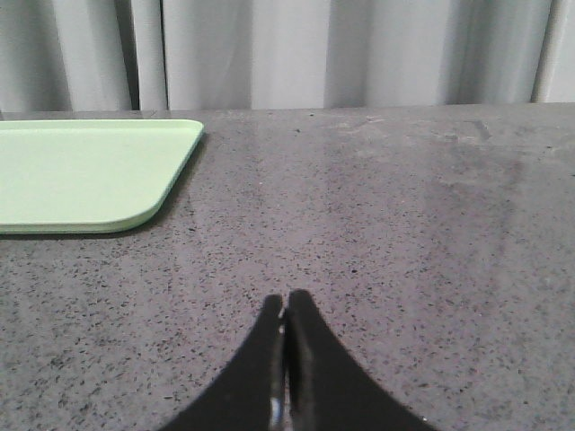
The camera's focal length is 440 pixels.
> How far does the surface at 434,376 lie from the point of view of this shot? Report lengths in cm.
20.0
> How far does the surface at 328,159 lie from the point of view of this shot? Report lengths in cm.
45.4
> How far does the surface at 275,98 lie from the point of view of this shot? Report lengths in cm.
66.1
